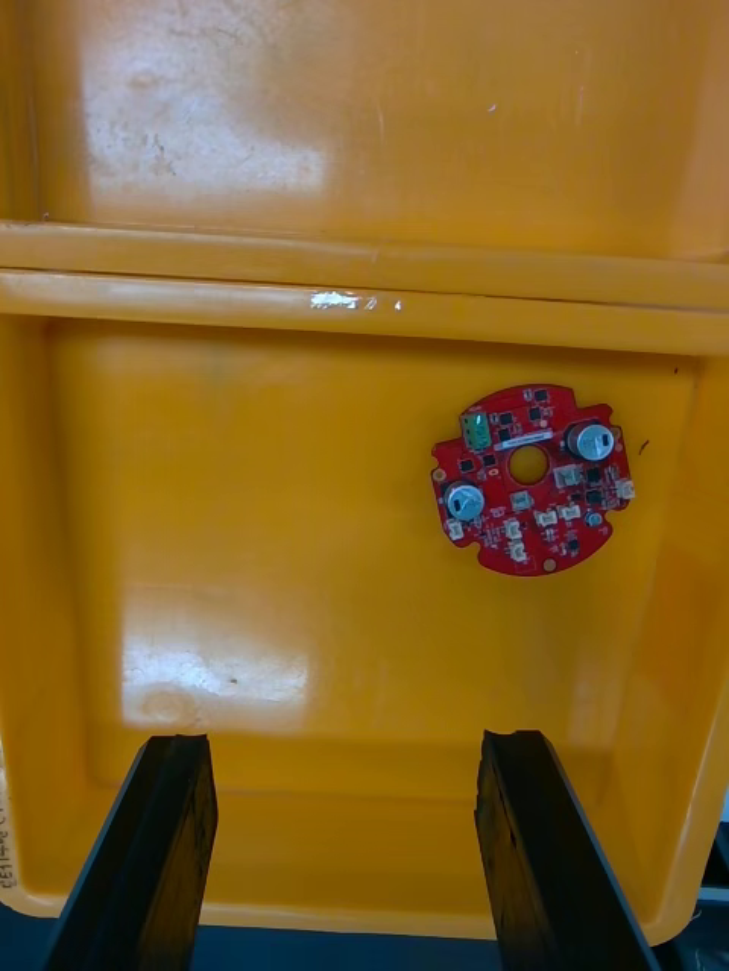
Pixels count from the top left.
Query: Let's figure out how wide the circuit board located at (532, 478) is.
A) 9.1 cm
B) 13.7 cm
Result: A) 9.1 cm
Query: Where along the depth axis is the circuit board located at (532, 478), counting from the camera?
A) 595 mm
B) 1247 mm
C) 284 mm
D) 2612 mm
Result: C) 284 mm
